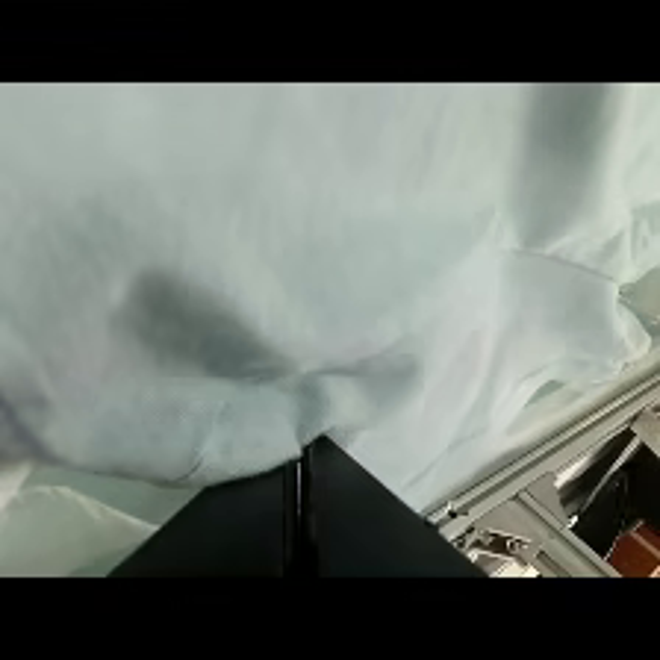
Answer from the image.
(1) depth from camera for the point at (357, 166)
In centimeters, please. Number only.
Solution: 14.3
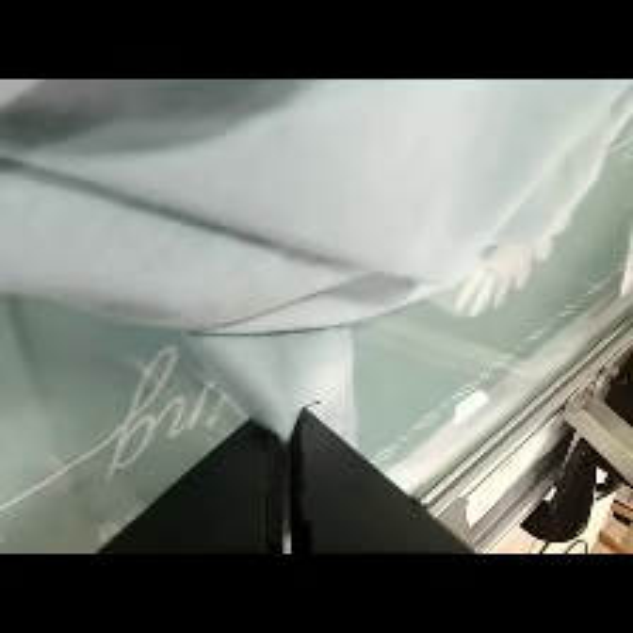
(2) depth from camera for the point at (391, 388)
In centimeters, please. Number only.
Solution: 31.4
